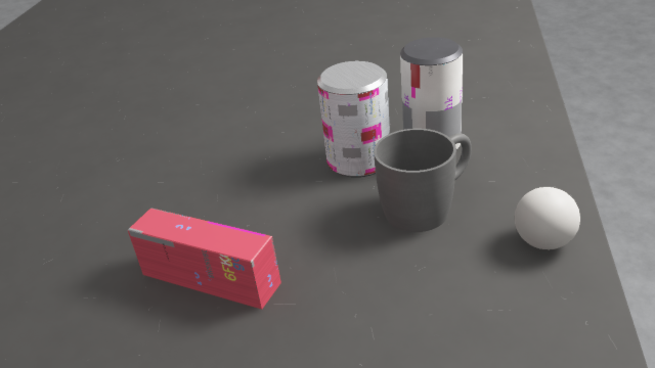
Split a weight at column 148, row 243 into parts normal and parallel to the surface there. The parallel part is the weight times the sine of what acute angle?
90 deg

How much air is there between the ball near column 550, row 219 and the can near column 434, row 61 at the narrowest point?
141 mm

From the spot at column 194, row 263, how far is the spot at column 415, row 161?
246 mm

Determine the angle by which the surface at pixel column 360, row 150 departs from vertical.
0 deg

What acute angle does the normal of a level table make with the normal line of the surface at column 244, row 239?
0 deg

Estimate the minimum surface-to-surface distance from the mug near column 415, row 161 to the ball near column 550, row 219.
61 mm

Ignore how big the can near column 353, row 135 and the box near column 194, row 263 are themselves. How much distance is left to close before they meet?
172 mm

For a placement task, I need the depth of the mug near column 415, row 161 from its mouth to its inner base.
74 mm

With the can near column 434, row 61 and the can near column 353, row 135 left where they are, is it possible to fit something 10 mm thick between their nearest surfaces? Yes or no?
yes

